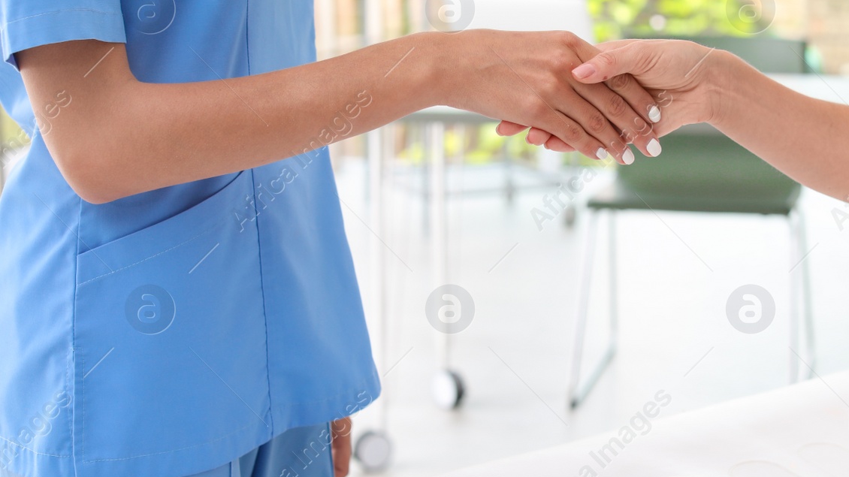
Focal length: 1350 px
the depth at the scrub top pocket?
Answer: 798 millimeters
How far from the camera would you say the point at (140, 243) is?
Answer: 788 millimeters
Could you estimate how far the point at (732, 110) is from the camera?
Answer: 976 millimeters
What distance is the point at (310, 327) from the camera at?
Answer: 874 millimeters
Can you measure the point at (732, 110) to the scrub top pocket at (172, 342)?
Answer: 416 millimeters
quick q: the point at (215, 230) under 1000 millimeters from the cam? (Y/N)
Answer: Y
